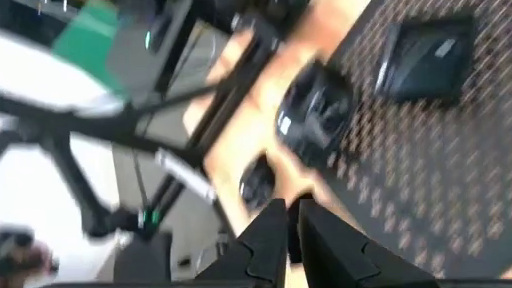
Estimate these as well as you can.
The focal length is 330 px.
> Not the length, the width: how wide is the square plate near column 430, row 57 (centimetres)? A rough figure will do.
6
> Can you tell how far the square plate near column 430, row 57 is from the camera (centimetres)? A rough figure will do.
24
